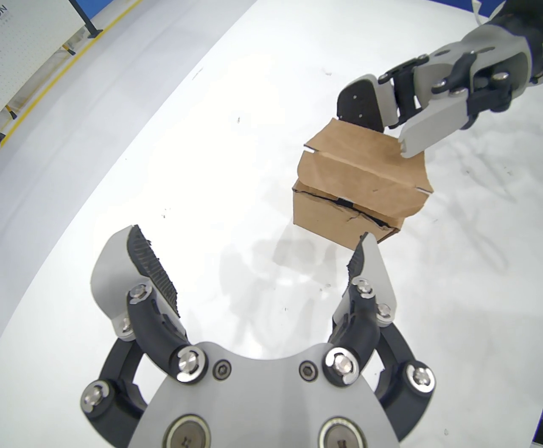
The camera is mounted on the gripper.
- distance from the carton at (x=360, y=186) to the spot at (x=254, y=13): 19 inches
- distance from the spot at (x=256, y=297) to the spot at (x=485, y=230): 10 inches
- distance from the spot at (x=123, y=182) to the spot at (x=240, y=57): 12 inches
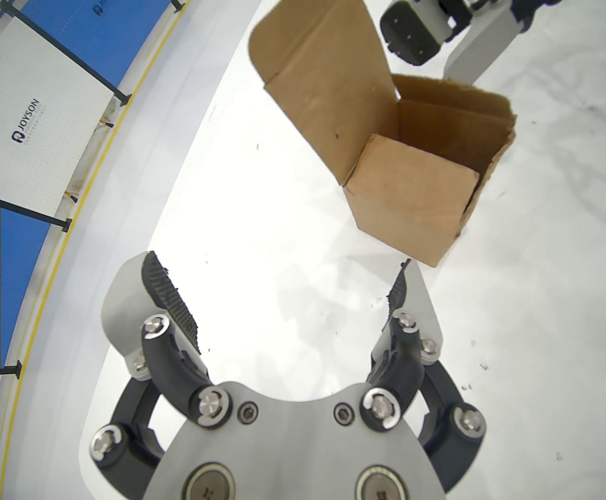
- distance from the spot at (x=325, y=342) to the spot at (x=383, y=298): 3 inches
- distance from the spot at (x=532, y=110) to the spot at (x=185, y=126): 77 inches
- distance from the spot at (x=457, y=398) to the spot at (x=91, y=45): 131 inches
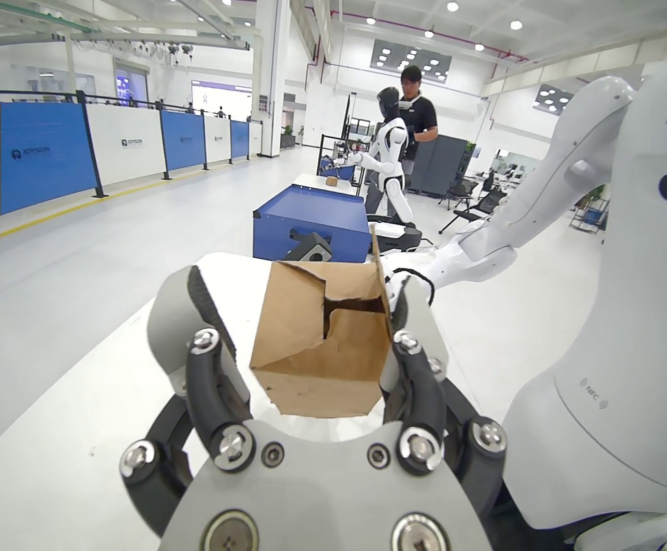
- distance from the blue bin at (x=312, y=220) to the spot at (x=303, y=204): 8 inches
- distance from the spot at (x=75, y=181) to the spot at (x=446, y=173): 250 inches
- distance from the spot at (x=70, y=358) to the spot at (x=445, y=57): 335 inches
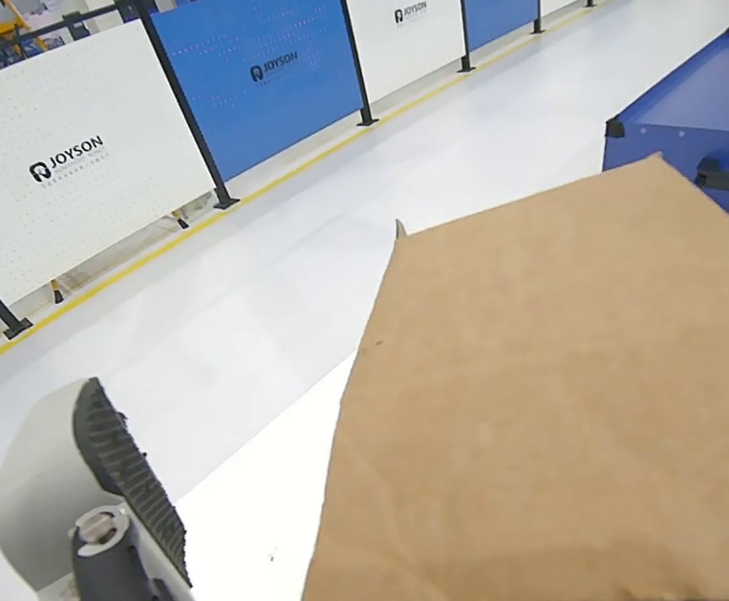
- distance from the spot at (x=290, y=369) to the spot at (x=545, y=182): 63 inches
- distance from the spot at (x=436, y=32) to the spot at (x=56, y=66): 112 inches
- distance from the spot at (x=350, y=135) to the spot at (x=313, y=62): 21 inches
